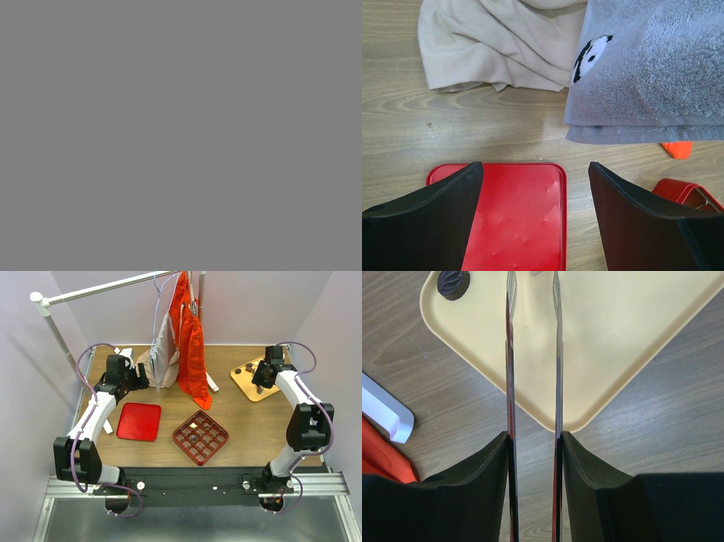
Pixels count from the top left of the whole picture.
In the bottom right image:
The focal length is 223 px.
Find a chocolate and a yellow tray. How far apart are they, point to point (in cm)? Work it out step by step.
Chocolate: at (453, 282), depth ≈ 21.6 cm
Yellow tray: at (616, 339), depth ≈ 22.2 cm
Difference across the image ≈ 17.1 cm
Depth difference = 22.2 - 21.6 = 0.6 cm
Distance = √(difference across the image² + depth difference²) = √(17.1² + 0.6²) = 17.1 cm
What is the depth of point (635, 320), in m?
0.22
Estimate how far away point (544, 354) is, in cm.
23.6
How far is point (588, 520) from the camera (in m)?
0.06
